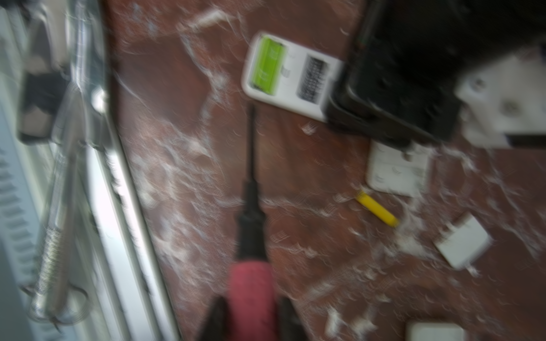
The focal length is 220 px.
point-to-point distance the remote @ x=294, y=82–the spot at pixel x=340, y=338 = 248mm
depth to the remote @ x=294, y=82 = 213mm
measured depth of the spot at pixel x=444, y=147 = 255mm
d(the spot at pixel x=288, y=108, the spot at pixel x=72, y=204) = 214mm
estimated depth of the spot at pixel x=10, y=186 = 186mm
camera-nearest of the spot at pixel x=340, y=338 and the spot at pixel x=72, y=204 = the spot at pixel x=72, y=204
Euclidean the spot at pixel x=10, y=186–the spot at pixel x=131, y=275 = 139mm
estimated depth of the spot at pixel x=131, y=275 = 205mm
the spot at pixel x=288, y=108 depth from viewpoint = 216mm
